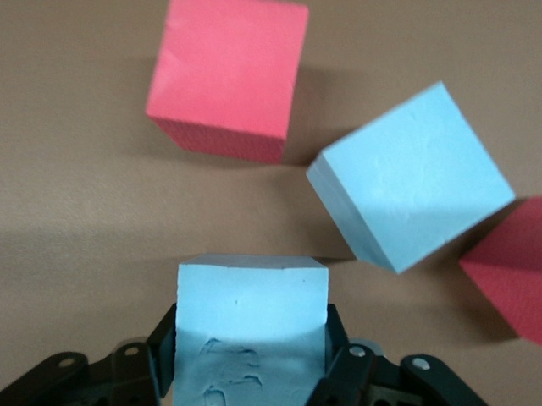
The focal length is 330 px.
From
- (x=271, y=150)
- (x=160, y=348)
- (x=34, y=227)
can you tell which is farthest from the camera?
(x=34, y=227)

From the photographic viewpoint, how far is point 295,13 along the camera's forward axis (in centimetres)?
13.8

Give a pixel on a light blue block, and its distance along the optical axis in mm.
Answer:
[252, 297], 133 mm

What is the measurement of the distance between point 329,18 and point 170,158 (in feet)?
0.426

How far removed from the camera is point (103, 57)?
19.6 cm

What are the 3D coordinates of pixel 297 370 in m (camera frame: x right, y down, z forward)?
(0.010, 0.065, 0.130)

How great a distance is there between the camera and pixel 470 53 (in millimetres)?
202

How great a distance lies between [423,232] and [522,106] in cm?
13.6

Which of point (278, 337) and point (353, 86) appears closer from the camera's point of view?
point (278, 337)

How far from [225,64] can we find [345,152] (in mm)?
62

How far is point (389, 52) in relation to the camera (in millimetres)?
200

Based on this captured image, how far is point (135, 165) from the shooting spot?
192 mm

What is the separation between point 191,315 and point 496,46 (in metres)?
0.235

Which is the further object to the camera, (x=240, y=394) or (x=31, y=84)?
(x=31, y=84)

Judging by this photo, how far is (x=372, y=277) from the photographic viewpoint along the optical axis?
19.1 centimetres

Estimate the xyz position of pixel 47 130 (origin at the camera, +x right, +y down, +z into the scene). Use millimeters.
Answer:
(-134, -45, 192)

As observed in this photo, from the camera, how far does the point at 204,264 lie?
0.137 metres

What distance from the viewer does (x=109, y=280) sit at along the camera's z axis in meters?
0.187
